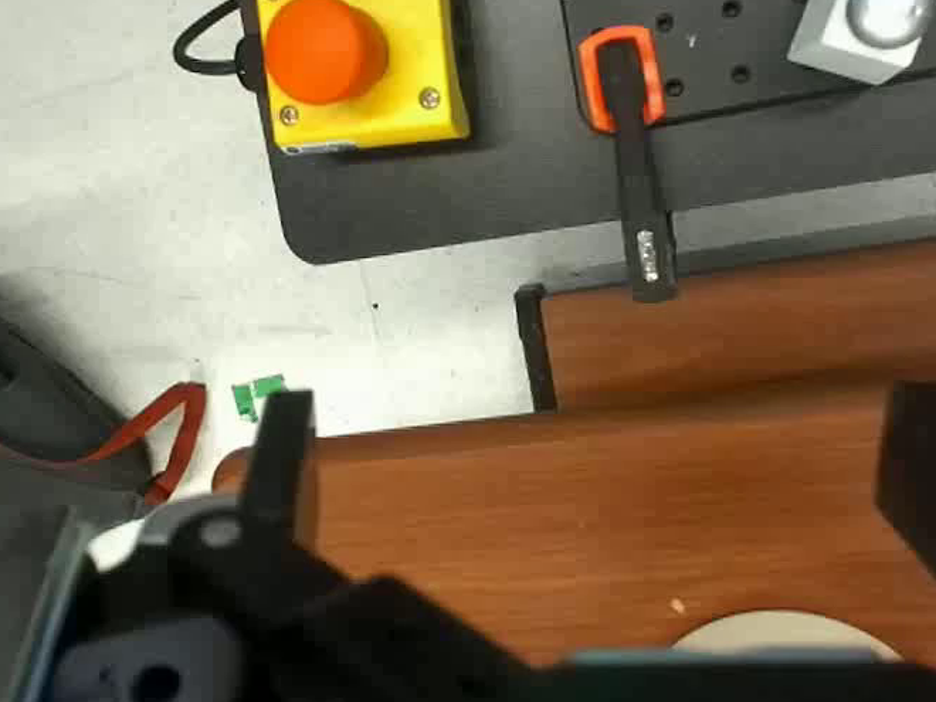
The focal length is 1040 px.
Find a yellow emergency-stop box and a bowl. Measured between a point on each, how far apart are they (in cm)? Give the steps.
Yellow emergency-stop box: at (366, 122), depth ≈ 42.1 cm
Bowl: at (783, 631), depth ≈ 40.5 cm
Offset in the image plane ≈ 25.9 cm
Depth offset = 42.1 - 40.5 = 1.6 cm
Total distance = √(offset in the image plane² + depth offset²) = √(25.9² + 1.6²) = 25.9 cm
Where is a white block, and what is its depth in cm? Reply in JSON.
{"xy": [844, 43], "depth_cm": 36.2}
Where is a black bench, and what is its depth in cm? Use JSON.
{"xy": [488, 185], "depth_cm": 45.8}
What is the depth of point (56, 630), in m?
0.099
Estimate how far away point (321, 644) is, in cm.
8.9
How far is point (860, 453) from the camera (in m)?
0.392
